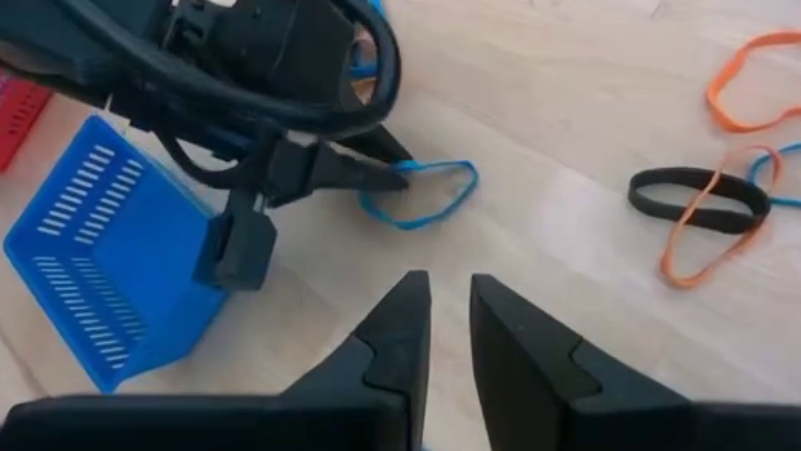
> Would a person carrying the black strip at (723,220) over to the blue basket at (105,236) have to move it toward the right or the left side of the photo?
left
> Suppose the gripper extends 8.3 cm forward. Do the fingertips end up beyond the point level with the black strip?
nope
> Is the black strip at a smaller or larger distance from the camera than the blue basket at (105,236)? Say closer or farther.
closer
